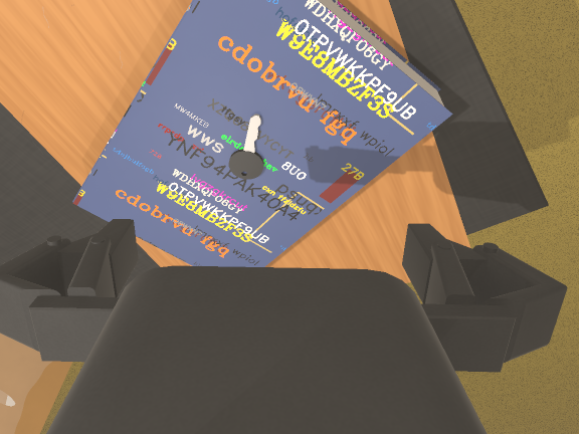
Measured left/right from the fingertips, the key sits 0.015 meters to the left.
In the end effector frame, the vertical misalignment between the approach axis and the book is 0.035 meters up.
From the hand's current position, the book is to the right.
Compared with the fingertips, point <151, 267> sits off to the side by 0.120 meters to the left.
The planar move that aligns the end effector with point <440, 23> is 0.101 meters to the right and 0.078 meters up.
